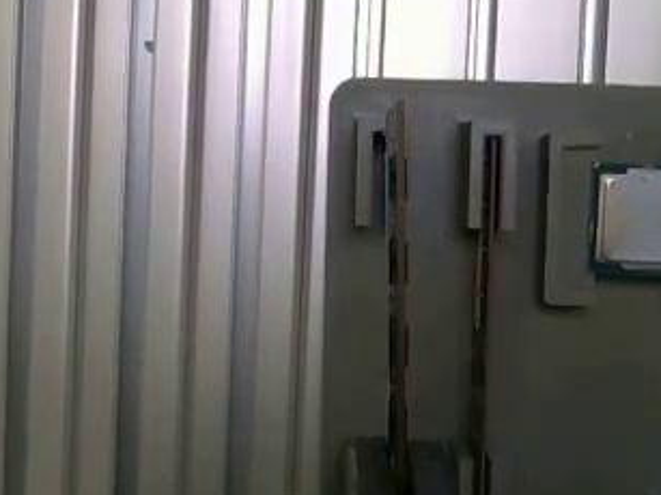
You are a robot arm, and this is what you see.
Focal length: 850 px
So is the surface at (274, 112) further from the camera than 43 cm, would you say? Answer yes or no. No
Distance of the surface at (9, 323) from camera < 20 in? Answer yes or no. Yes
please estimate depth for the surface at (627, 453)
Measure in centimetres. 29.8 cm
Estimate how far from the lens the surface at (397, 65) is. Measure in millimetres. 293 mm
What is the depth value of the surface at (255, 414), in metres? 0.304 m
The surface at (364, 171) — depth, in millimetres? 284 mm
